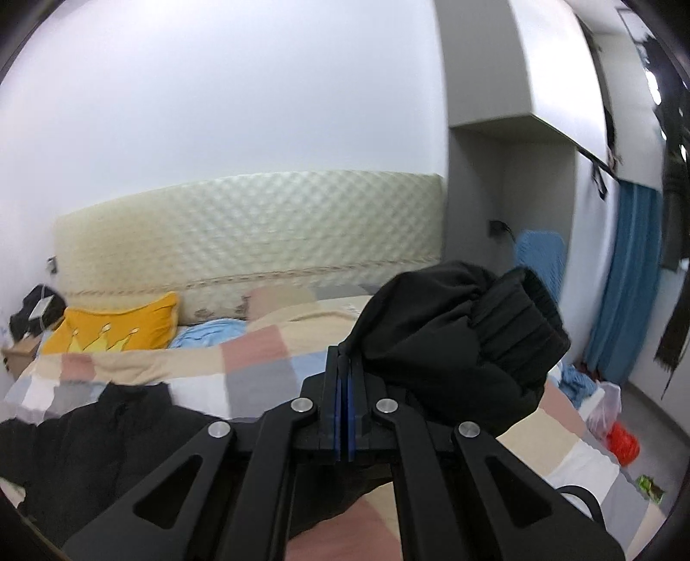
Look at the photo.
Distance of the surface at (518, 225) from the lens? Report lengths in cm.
101.7
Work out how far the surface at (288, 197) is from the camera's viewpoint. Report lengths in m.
0.853
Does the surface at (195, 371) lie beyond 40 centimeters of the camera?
yes
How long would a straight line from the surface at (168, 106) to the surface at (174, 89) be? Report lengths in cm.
7.8
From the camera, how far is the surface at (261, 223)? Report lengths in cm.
85.8
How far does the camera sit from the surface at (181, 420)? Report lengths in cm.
39.5
